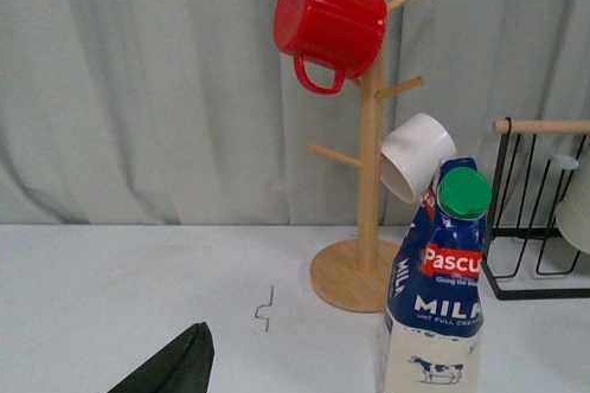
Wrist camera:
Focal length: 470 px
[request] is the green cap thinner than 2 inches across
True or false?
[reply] true
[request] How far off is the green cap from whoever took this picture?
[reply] 11.2 inches
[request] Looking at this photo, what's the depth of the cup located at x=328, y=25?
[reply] 14.1 inches
